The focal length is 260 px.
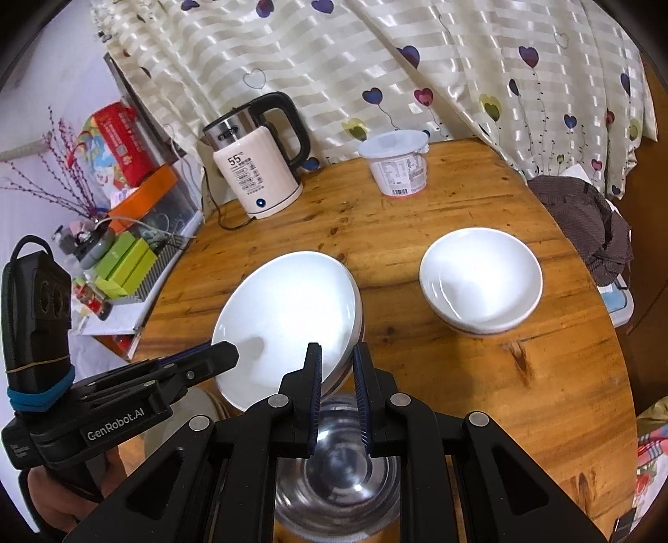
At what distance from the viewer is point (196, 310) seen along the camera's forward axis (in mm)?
407

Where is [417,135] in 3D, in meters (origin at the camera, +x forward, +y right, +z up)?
(0.354, 0.138, 0.242)

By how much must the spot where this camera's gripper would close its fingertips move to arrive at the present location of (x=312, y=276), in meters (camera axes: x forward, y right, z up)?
(0.048, -0.015, 0.041)

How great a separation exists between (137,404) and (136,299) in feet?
2.041

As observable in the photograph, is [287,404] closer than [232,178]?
Yes

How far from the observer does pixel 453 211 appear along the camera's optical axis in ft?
1.114

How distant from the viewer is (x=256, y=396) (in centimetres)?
14.7

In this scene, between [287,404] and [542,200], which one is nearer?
[287,404]

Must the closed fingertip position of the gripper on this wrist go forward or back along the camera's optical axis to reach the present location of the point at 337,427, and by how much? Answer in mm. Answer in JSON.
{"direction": "forward", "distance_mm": 72}

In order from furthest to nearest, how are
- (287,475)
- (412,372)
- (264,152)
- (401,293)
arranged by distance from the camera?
(264,152)
(401,293)
(412,372)
(287,475)

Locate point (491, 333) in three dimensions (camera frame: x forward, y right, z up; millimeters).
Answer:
(164, 118, -37)

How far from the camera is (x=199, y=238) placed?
24.24 inches

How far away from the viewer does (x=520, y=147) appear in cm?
46.3

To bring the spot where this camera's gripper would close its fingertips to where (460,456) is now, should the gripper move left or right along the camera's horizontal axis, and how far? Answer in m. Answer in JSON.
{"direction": "right", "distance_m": 0.039}

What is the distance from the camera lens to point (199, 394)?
0.246m

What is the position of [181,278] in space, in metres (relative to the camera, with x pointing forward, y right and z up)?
(0.506, -0.342, 0.011)

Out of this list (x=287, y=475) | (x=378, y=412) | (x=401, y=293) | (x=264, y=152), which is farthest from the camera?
(x=264, y=152)

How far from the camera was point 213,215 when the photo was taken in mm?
690

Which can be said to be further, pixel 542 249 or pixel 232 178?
pixel 232 178

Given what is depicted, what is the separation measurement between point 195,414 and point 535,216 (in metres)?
0.516

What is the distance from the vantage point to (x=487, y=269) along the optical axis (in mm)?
221

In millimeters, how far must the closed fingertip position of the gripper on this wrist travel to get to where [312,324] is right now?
52

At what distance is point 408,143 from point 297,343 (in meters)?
0.338

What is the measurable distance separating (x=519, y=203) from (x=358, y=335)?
35.3cm

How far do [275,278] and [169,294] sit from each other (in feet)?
1.454

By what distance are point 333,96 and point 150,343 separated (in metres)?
0.683

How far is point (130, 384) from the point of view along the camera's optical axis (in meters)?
0.092
